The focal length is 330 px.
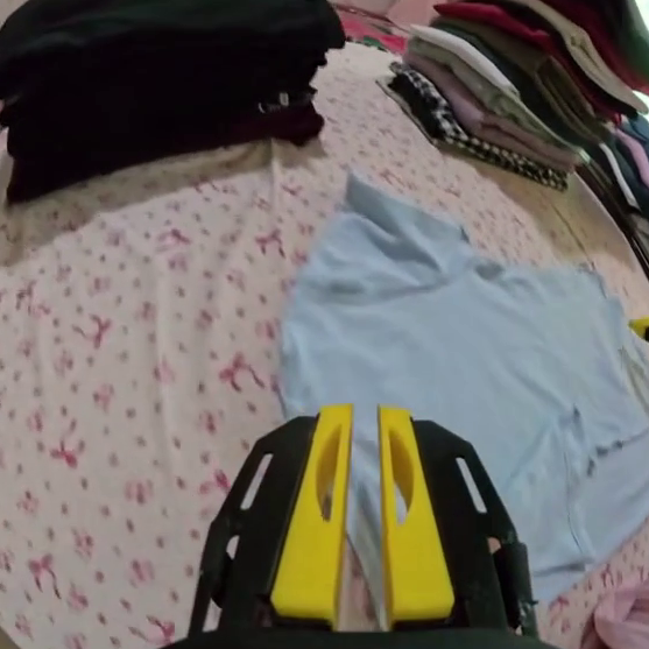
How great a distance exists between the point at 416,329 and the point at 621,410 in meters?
0.29

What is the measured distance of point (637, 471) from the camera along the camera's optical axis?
0.25 m

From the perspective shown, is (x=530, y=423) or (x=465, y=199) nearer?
(x=530, y=423)

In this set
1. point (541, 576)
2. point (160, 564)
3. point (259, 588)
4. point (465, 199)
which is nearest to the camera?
point (259, 588)

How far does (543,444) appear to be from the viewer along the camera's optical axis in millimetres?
234

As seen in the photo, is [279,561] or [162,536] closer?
[279,561]

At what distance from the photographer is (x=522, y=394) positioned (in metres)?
0.26

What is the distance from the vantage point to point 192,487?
0.563 feet

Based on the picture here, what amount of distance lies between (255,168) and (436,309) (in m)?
0.23

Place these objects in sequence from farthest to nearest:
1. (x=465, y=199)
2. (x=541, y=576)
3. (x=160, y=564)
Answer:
(x=465, y=199) > (x=541, y=576) > (x=160, y=564)

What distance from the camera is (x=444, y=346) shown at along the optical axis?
262mm

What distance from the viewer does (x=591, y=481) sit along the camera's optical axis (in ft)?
0.74

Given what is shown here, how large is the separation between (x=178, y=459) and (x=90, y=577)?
0.320 ft

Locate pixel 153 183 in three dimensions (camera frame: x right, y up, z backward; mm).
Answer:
(-165, 144, -293)

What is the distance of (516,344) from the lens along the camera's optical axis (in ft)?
0.94

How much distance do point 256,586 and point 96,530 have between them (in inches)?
6.63

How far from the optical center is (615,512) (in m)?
0.21

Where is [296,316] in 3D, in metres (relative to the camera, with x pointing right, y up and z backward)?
(-0.021, 0.007, -0.246)

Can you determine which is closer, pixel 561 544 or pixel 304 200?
pixel 561 544

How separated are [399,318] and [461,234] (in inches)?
5.78

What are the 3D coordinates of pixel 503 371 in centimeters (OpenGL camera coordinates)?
(15.9, -3.5, -26.3)

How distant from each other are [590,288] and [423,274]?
12.08 inches

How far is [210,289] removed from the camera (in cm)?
24.4
